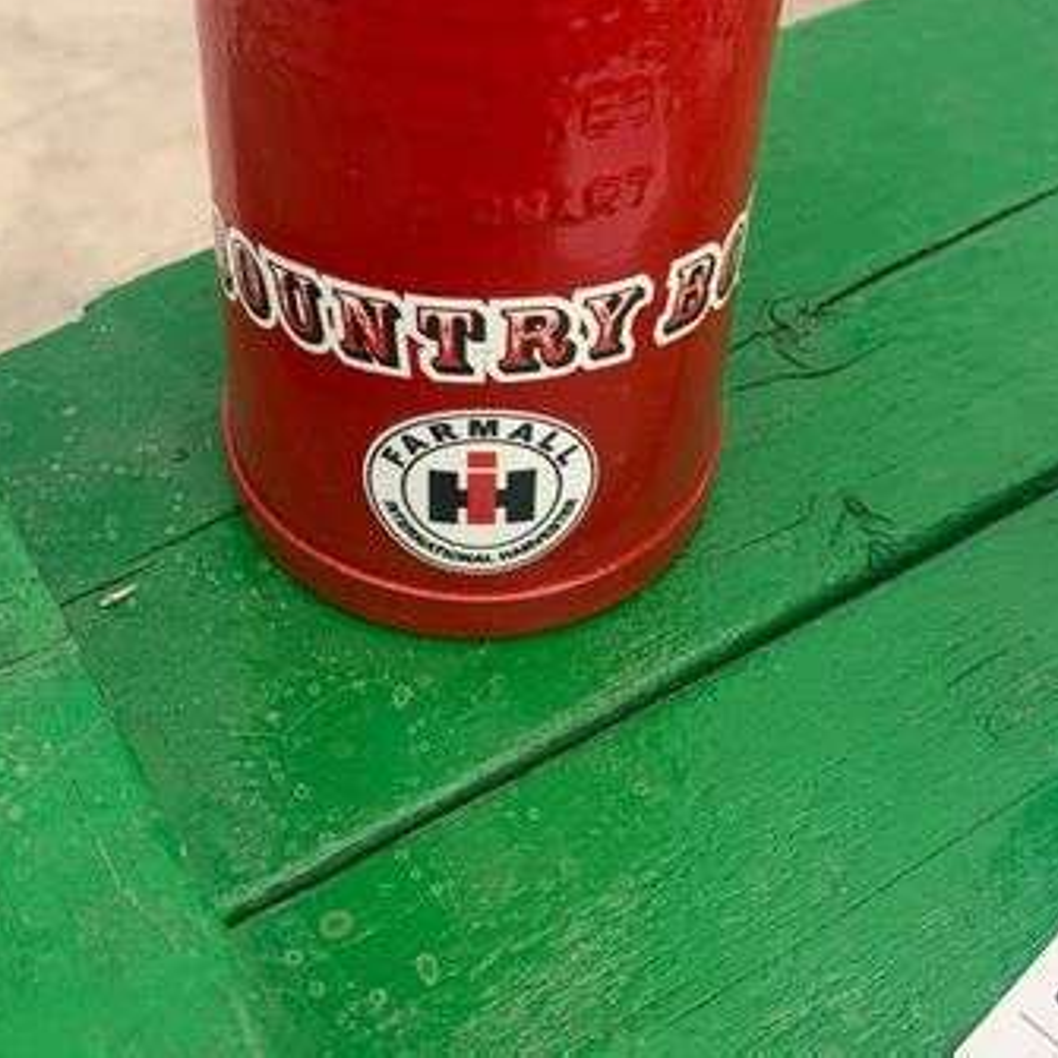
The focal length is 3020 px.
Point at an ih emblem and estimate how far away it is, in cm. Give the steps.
Pixel: (481, 487)
Edges: (367, 491), (595, 484)
Span in pixels = sqrt((595 - 367)^2 + (491 - 484)^2) = 228 px
Real span ≈ 4.0 cm
Distance = focal length * real span / span in pixels = 3020 * 4.0 / 228 = 53.0 cm
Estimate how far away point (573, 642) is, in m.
0.547
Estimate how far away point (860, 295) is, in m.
0.621
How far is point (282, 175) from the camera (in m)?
0.507
